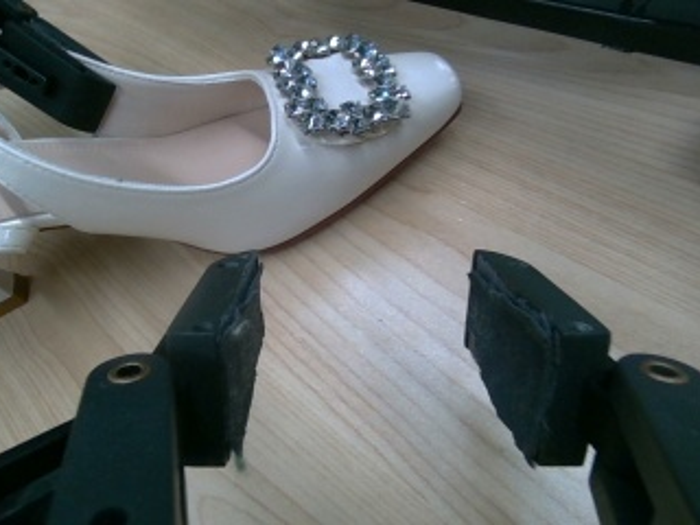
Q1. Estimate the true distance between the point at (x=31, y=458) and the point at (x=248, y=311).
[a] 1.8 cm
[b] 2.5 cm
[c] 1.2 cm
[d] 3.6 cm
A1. d

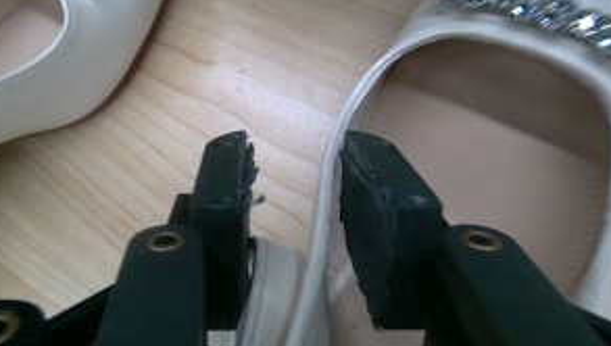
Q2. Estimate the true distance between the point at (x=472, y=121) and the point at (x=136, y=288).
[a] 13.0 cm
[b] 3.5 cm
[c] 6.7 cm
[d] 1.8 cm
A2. a

